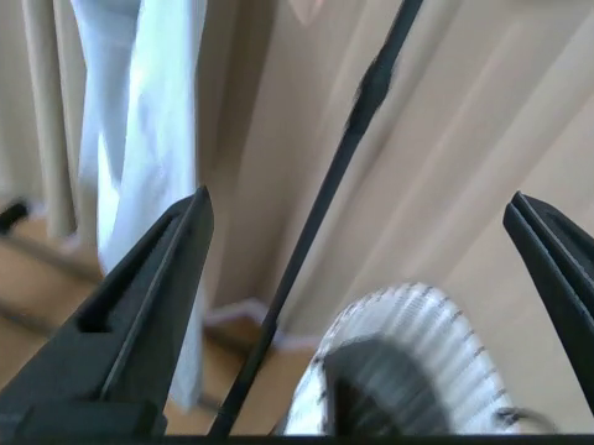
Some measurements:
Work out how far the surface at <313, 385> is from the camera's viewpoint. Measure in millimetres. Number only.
516
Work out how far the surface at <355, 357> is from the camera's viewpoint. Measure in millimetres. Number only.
802
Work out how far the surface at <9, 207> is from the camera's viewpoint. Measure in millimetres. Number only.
1086
